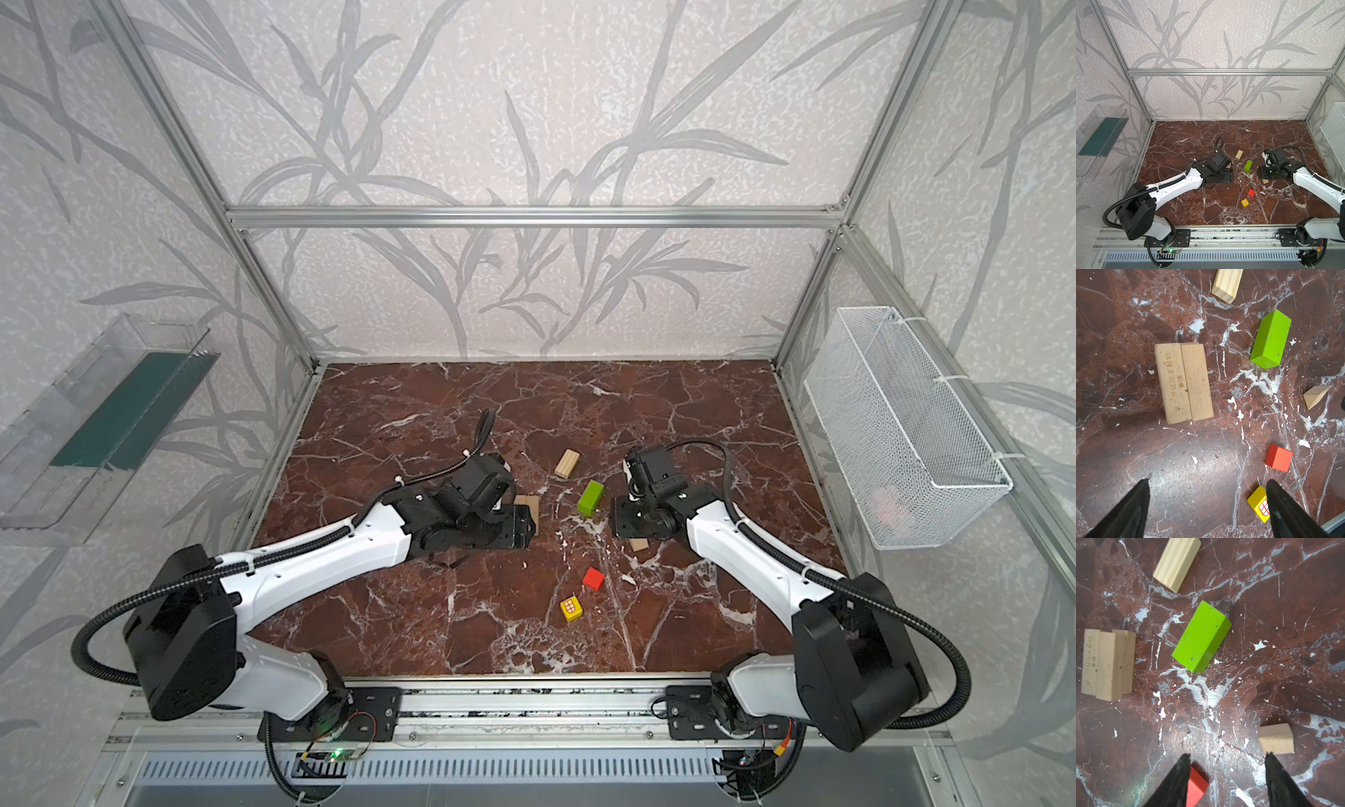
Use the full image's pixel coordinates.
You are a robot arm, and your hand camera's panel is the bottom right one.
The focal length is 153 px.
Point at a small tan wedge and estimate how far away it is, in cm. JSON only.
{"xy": [1276, 739], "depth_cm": 13.6}
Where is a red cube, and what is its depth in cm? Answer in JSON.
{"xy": [1196, 785], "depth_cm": 16.8}
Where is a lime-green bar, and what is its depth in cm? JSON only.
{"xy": [1202, 636], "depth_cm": 14.9}
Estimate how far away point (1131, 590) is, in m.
0.205
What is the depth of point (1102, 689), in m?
0.182
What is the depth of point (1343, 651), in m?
0.144
